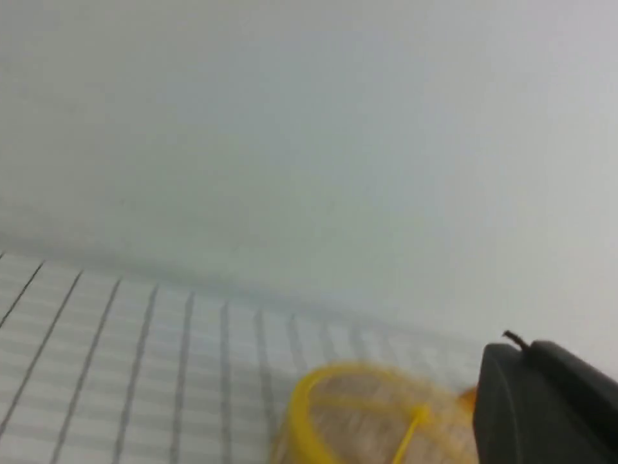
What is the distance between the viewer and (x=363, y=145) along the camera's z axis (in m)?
0.781

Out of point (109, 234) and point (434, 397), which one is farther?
point (109, 234)

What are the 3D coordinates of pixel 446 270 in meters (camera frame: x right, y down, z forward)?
(0.206, 0.058, 0.876)

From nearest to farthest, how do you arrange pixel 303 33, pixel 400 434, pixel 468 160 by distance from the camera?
1. pixel 400 434
2. pixel 303 33
3. pixel 468 160

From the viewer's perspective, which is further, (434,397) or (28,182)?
(28,182)

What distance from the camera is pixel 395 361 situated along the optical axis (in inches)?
32.21

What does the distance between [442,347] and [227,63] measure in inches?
21.11

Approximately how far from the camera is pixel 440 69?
2.466 feet

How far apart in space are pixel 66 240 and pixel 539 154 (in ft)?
2.161

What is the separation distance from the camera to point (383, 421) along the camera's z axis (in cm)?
51.6

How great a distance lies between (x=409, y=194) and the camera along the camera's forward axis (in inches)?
32.25

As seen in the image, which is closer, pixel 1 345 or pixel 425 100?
pixel 1 345

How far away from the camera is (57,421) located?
51.2 centimetres

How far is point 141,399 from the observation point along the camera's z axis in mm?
575

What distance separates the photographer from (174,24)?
0.686 meters

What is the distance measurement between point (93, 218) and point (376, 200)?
387 millimetres

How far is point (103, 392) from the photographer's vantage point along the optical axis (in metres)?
0.568

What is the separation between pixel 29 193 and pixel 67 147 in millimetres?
82

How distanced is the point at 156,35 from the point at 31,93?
0.547ft

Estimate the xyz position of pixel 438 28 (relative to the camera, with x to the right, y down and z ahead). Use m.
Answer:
(0.159, -0.252, 0.729)

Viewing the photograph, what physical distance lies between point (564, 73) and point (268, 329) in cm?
51.8

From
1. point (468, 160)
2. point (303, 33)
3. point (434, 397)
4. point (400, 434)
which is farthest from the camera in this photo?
point (468, 160)

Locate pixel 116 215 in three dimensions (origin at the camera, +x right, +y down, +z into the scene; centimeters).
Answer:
(-25.9, -2.2, 77.6)
